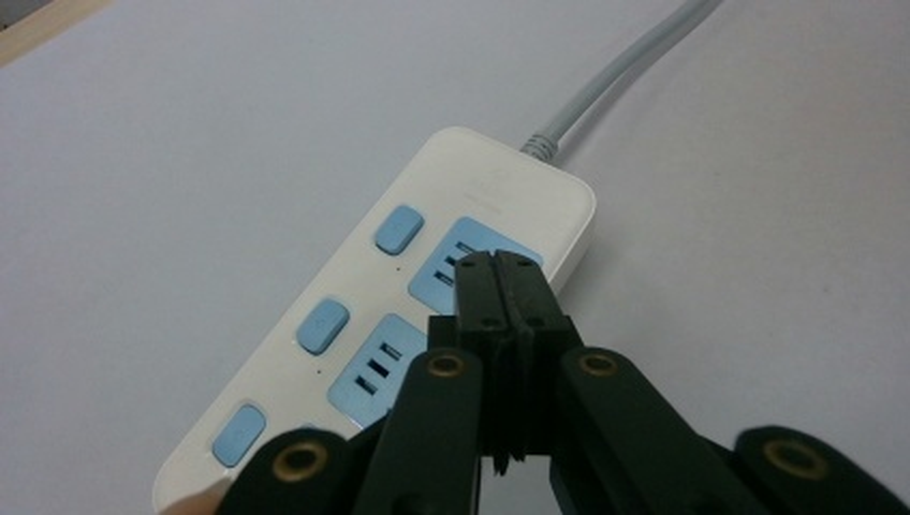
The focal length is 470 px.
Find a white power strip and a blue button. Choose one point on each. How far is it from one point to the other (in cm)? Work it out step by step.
White power strip: at (475, 198), depth ≈ 16.9 cm
Blue button: at (402, 224), depth ≈ 16.7 cm
Difference in the image plane ≈ 2.8 cm
Depth difference = 16.9 - 16.7 = 0.2 cm
Straight-line distance = sqrt(difference in the image plane^2 + depth difference^2) = sqrt(2.8^2 + 0.2^2) = 2.8 cm
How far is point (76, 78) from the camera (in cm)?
29.4
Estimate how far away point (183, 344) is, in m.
0.20
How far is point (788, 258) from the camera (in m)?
0.17
